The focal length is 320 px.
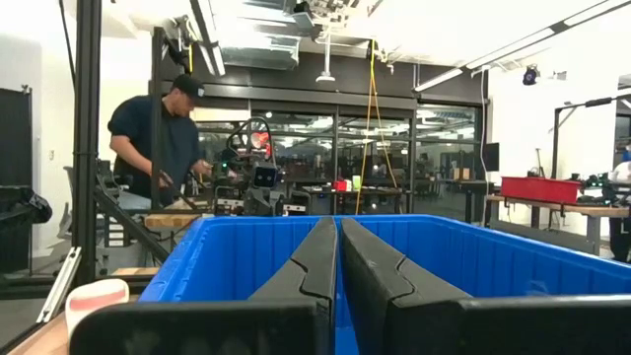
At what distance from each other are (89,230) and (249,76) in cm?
498.9

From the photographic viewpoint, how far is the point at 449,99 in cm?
546.5

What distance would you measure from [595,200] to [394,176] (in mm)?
2674

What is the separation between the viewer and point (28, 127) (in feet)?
10.889

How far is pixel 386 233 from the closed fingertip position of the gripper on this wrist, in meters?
0.527

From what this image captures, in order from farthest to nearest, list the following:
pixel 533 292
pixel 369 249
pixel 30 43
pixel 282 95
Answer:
pixel 282 95 > pixel 30 43 > pixel 533 292 > pixel 369 249

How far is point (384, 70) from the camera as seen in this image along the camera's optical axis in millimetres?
5488

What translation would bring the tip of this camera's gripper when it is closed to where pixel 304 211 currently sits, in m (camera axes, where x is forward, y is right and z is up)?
(0.550, -0.032, -0.055)

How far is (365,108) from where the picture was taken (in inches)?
215.34

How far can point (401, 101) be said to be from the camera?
5473 millimetres

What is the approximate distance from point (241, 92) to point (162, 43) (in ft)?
10.531

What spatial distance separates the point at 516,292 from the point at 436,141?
214.55 inches

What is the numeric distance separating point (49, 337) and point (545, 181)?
4143 mm

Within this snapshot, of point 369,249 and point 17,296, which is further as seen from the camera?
point 17,296

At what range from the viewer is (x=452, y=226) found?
1.979ft

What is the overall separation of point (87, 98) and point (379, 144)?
16.603 feet

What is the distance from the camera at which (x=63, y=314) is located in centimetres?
57.4

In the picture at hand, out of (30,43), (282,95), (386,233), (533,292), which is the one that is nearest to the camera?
(533,292)

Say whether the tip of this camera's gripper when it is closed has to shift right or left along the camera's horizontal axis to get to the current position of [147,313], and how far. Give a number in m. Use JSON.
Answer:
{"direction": "left", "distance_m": 0.028}

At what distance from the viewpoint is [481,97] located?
5.457 metres

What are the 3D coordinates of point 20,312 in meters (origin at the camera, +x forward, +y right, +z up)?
(0.596, -0.553, -0.257)

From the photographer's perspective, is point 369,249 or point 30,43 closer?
point 369,249

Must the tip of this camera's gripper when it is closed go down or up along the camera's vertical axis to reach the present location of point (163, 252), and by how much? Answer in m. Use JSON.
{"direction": "down", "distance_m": 0.164}

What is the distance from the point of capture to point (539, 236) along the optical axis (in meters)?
3.517

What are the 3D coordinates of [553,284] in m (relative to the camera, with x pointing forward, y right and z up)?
(0.393, 0.297, -0.135)

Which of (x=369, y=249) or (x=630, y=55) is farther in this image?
(x=630, y=55)

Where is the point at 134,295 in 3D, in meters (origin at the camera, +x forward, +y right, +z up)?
(0.715, -0.406, -0.270)
